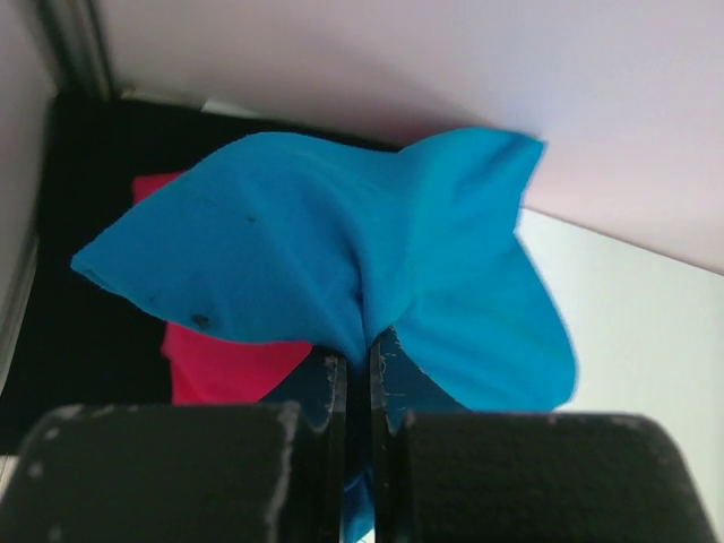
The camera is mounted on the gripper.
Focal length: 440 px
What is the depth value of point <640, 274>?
48.1 cm

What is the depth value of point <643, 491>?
3.0 cm

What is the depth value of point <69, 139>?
28.5 cm

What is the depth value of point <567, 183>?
37.5 cm

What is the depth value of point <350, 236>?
12.9 cm

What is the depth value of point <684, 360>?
49.1 cm

